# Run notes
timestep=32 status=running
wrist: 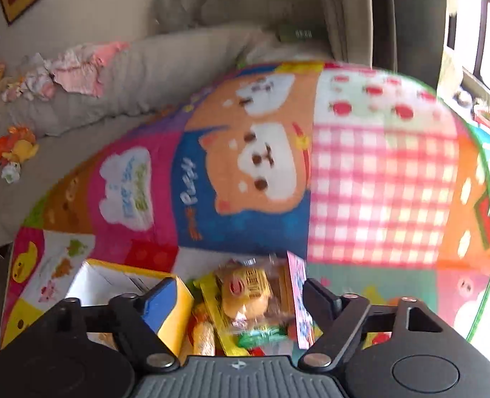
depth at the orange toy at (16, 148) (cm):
97.4
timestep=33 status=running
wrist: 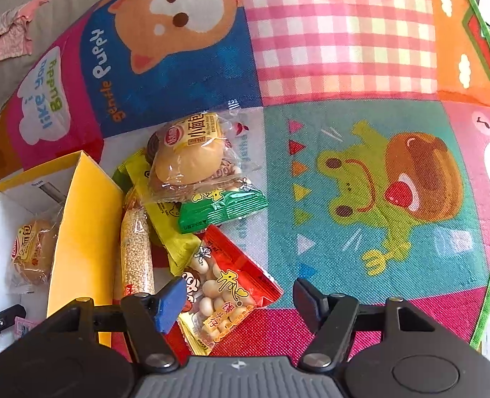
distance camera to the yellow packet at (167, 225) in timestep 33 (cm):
20.3
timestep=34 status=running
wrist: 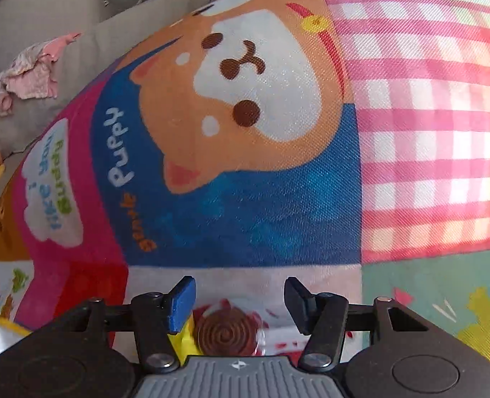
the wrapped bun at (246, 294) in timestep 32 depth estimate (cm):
28.8
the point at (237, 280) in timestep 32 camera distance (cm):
30.7
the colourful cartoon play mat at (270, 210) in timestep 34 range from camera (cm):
17.3
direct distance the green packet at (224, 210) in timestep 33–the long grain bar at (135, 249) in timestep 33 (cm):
7.5
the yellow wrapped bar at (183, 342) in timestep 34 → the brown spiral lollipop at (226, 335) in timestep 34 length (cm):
3.0
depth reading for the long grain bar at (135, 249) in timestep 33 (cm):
18.9
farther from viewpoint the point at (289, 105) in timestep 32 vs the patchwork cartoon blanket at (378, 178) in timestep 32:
point at (289, 105) in timestep 32
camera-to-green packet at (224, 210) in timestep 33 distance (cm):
20.2
